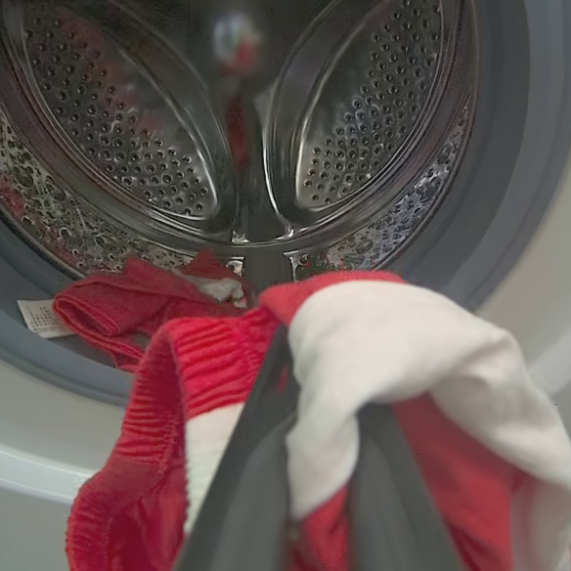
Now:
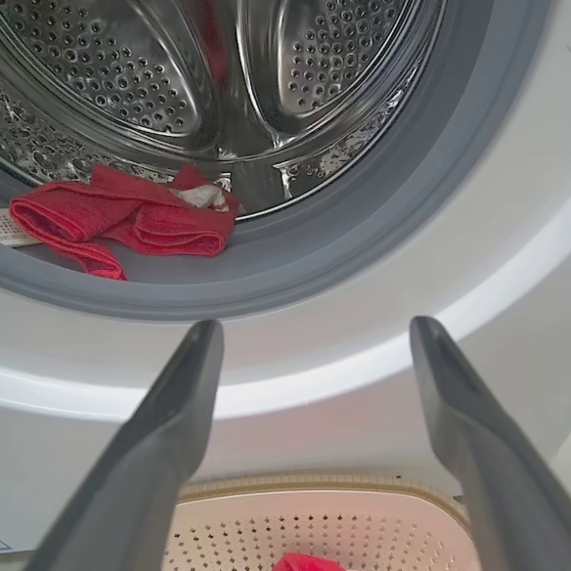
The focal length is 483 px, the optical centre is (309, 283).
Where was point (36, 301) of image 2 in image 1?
[66, 392]
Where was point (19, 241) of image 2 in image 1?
[55, 333]
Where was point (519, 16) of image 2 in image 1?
[534, 182]
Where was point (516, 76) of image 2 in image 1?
[528, 228]
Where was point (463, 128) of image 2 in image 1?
[480, 267]
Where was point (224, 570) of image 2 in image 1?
out of view
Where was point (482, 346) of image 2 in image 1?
hidden
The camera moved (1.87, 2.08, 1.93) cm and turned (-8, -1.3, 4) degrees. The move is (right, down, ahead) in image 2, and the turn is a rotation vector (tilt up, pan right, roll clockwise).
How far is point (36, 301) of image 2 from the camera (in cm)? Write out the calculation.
Same point in image 1: (66, 392)
Lens distortion: small
With the camera's turn undone = (66, 392) rotated by (8, 1.3, -4) degrees = (91, 338)
Shift in x = 91 - 36 = 55 px
Pixels from centre = 91 - 309 = -218 px
Depth = (focal length · move right - pixels from centre · move ahead) / shift = (483 · 1.87 - (-218) · 1.93) / 55 = (903.21 - (-420.74)) / 55 = 1323.95 / 55 = 24.1 cm
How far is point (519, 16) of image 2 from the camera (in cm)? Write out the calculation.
Same point in image 1: (534, 182)
Lens distortion: too large to triangulate
Depth ≈ 17.3 cm
